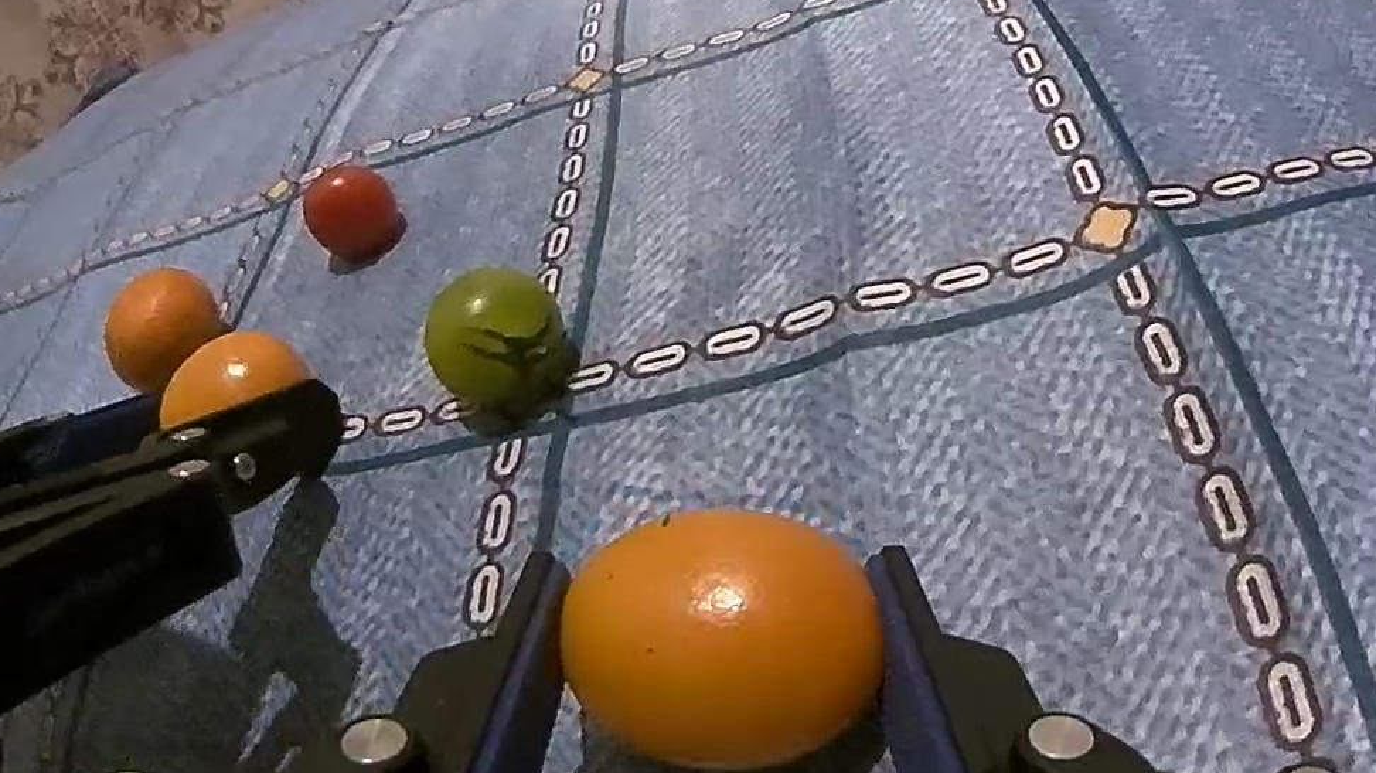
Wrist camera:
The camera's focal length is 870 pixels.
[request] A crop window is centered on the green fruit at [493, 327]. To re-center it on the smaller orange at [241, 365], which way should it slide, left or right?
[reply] Left.
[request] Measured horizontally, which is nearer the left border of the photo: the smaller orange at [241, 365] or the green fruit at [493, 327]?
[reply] The smaller orange.
